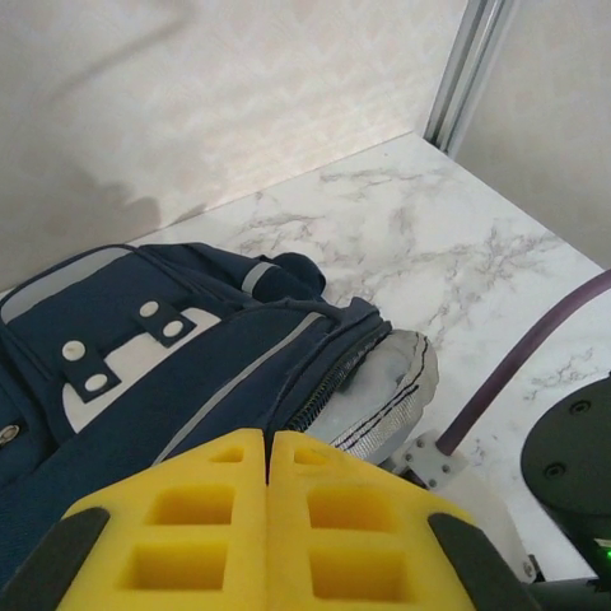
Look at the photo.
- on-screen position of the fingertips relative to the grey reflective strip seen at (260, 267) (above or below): Below.
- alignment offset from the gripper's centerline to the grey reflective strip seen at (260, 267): Left: 0.8 cm / down: 9.9 cm.
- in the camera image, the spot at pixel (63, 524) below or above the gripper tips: Below.
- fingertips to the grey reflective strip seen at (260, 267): 30.7 cm.
